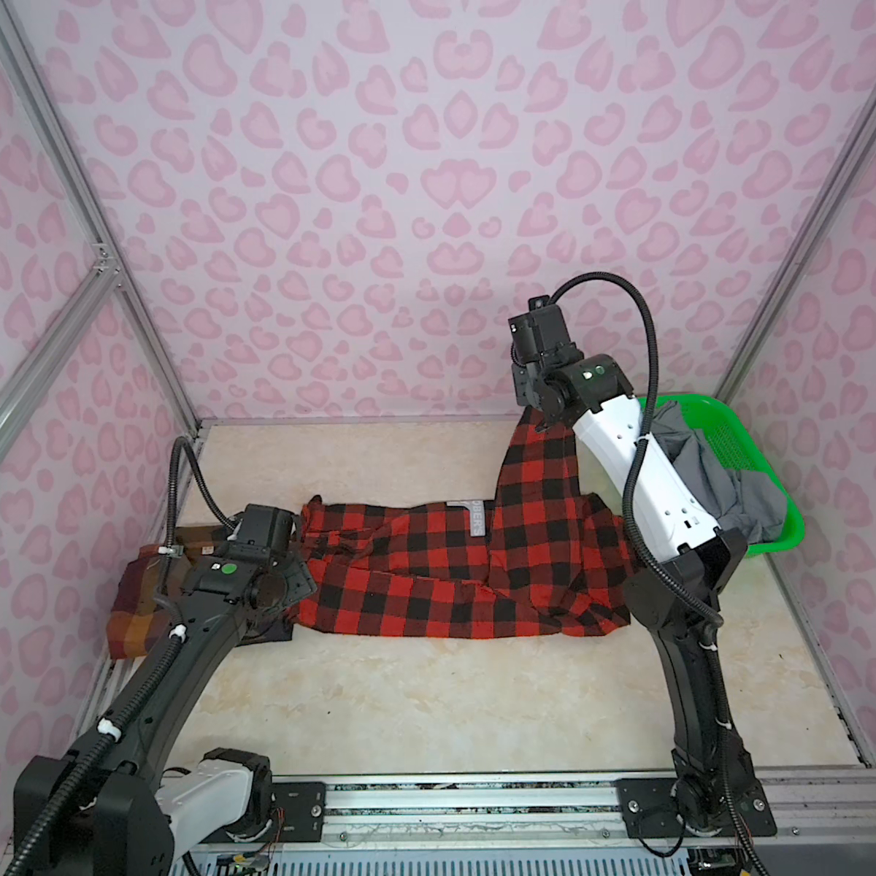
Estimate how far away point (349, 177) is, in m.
0.878
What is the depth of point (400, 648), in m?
0.903
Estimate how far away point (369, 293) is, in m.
1.032
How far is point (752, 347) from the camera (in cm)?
108.8
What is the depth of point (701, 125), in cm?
82.2
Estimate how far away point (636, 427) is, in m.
0.593
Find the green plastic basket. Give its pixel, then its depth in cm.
(704, 415), 113.4 cm
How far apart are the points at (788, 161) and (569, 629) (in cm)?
82.0
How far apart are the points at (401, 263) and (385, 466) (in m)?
0.407
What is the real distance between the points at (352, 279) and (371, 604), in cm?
58.7
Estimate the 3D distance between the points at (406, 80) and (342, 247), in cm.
27.4
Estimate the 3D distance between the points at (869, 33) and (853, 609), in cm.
83.2
